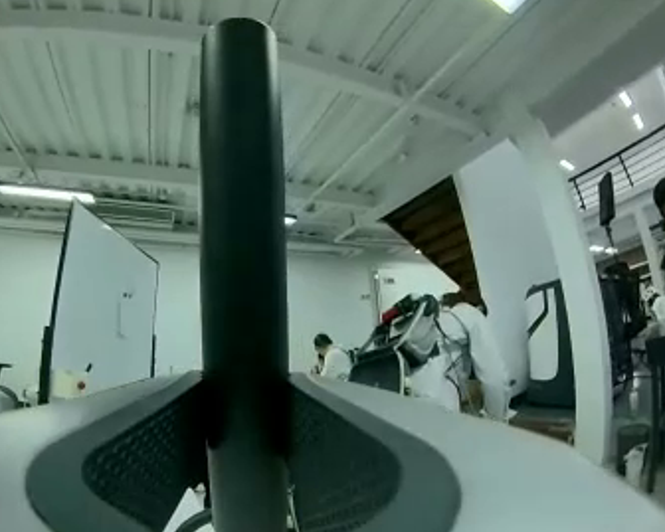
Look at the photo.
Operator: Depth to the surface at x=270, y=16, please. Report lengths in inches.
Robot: 53.1 in
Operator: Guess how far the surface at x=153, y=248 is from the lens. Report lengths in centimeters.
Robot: 361.1 cm
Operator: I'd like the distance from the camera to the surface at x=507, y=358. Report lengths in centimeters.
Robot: 265.5 cm
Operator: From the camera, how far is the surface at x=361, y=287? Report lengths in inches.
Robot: 200.0 in
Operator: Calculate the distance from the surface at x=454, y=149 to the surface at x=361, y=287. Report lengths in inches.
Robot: 111.6 in
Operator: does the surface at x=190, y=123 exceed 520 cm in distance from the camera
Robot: no
